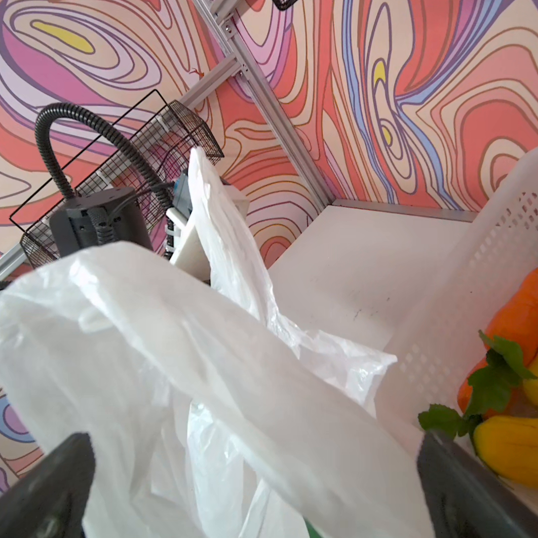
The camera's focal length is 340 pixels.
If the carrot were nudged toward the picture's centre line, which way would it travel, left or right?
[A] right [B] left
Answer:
[B] left
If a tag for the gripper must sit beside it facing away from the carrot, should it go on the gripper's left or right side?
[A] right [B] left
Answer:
[B] left
